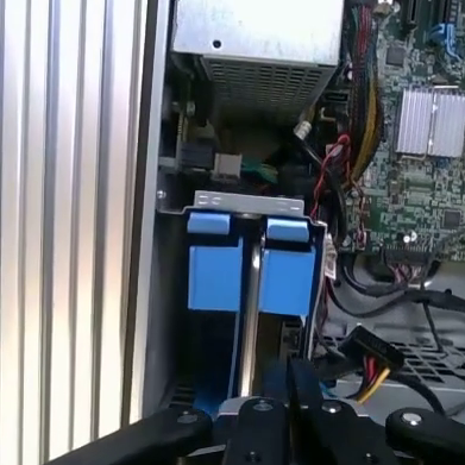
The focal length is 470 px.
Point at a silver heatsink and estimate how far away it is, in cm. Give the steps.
Location: (433, 113)
Edges: (429, 155), (435, 89)
Apparent size = sqrt((435 - 429)^2 + (155 - 89)^2) = 66 px
Physical size: about 4.4 cm
Distance from the camera = focal length * physical size / apparent size = 470 * 4.4 / 66 = 31.3 cm
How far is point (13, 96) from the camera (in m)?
0.345
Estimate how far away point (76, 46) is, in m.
0.342
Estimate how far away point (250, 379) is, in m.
0.202
